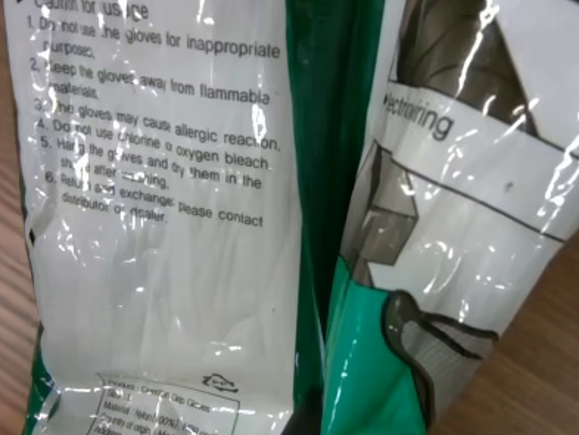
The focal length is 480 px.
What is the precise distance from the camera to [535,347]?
171 millimetres

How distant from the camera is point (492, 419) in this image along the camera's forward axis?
17.7cm

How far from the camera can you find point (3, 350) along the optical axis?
8.82 inches

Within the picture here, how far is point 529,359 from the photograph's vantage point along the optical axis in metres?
0.172

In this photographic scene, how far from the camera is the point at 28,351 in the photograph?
22.1cm
